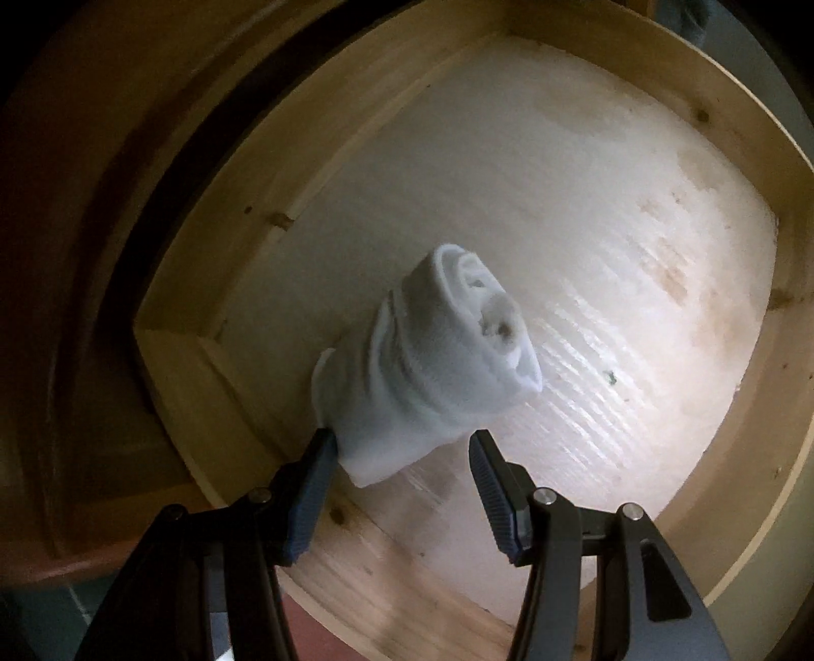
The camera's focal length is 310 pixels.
[request] Estimate the white roll's real width, not how big it looks in the image.
[reply] 2.0 inches
